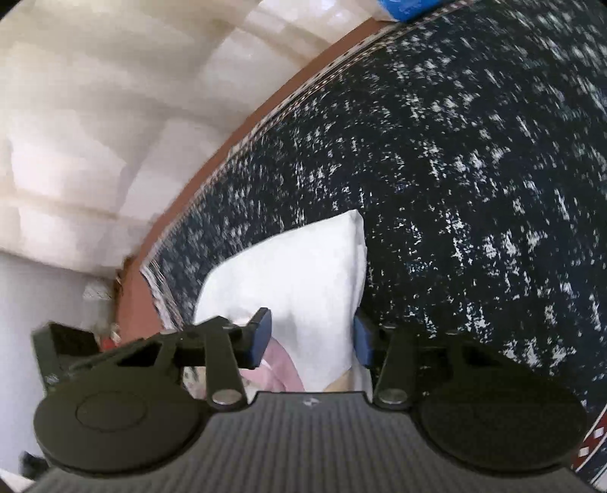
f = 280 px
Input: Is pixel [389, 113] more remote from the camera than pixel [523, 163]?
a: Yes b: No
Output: a: Yes
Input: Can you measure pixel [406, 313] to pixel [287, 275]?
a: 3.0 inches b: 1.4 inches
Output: a: 3.0 inches
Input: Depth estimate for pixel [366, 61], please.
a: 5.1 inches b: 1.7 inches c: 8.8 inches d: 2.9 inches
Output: c: 8.8 inches
